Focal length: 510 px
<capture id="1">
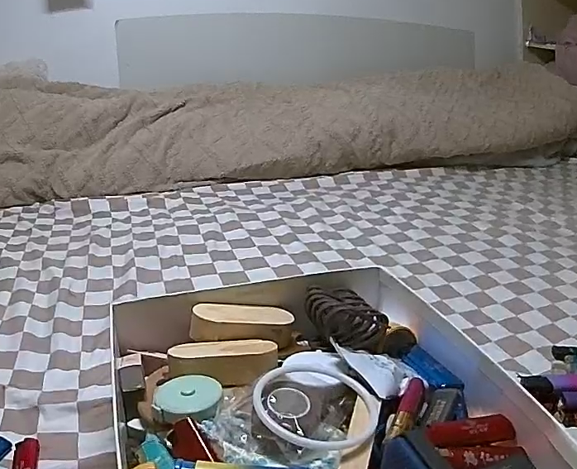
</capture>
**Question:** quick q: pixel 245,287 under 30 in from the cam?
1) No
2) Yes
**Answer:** 2)

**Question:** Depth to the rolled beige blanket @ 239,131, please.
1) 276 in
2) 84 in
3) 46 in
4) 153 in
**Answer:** 3)

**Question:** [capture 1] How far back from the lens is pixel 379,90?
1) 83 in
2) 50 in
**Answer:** 2)

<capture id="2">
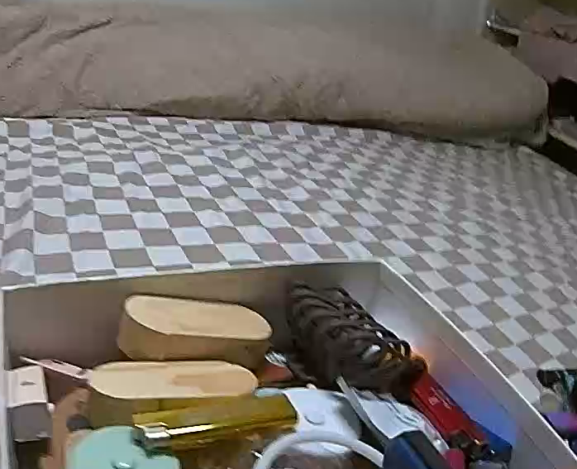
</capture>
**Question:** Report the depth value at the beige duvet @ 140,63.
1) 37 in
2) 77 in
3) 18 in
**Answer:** 1)

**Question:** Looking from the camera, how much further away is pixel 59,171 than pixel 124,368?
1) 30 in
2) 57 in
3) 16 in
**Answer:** 3)

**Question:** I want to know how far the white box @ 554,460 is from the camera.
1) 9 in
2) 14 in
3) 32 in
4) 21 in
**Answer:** 1)

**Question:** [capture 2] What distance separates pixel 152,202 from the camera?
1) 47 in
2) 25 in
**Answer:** 2)

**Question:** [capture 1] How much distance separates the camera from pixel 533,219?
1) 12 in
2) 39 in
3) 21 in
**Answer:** 2)

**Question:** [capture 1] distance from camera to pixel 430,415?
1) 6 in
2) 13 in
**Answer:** 2)

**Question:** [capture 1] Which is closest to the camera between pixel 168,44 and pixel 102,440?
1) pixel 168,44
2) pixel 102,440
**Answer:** 2)

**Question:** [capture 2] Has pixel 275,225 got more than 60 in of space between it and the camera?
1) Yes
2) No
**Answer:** 2)

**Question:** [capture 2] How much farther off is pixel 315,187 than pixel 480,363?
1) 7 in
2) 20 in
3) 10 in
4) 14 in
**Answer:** 2)

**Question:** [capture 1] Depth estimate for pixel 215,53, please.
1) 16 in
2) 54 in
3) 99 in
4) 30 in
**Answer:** 2)

